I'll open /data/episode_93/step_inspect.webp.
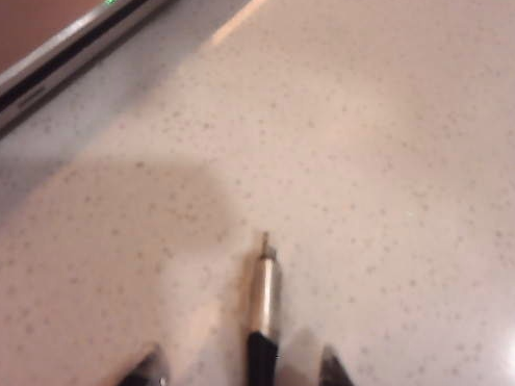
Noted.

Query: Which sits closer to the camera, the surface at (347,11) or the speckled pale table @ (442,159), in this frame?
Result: speckled pale table @ (442,159)
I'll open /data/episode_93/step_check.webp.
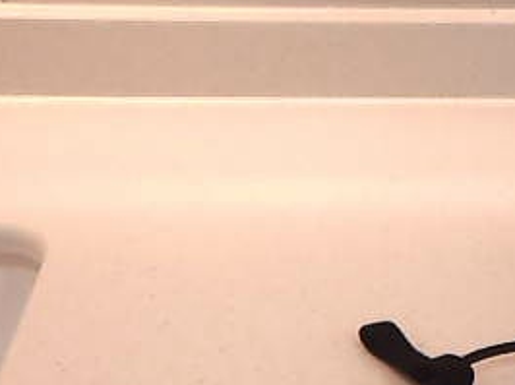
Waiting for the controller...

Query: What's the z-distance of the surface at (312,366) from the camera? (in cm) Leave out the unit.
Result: 30.6
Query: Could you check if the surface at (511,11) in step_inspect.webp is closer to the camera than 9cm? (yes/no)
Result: no
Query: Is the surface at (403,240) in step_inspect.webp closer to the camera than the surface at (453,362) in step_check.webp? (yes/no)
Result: yes
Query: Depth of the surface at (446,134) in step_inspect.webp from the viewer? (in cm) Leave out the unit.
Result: 15.1
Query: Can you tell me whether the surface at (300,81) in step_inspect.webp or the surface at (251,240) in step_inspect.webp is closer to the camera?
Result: surface at (251,240) in step_inspect.webp
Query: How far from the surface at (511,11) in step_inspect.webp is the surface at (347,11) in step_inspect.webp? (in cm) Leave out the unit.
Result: 6.9
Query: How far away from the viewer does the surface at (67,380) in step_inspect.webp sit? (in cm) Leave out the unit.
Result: 10.9
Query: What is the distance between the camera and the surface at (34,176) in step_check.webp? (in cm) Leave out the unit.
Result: 43.9
